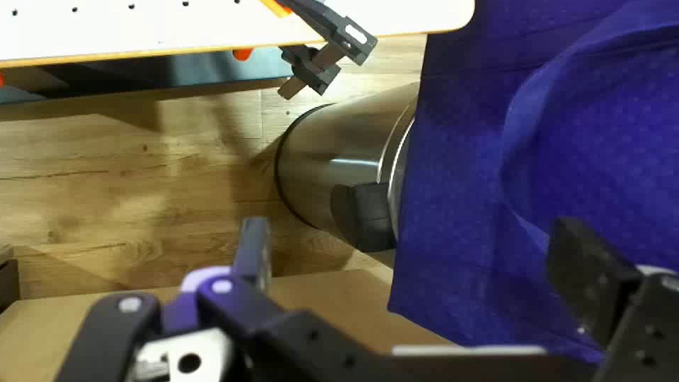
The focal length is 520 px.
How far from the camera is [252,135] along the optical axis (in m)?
1.159

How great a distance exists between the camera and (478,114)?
1.577 ft

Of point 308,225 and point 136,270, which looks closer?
point 136,270

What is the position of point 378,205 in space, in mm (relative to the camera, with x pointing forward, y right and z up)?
(567, 42, -16)

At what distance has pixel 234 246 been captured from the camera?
1.167 meters

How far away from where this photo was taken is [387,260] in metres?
0.605

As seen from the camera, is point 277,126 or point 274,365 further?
point 277,126

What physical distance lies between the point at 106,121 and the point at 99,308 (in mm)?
1061

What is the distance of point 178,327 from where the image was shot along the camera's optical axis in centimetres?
11.0

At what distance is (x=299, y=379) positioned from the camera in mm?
85

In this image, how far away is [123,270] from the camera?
3.567 feet

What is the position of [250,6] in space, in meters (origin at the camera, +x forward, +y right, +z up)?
(0.400, -0.070, 0.144)

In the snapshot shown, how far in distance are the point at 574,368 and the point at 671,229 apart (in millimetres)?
280

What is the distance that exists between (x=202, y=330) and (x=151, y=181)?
3.465ft

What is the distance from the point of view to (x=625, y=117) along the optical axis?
0.361 m

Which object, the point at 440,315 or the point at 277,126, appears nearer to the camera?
the point at 440,315

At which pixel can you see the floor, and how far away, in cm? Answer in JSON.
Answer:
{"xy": [108, 194], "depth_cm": 106.9}

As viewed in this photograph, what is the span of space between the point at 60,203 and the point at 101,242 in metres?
0.114
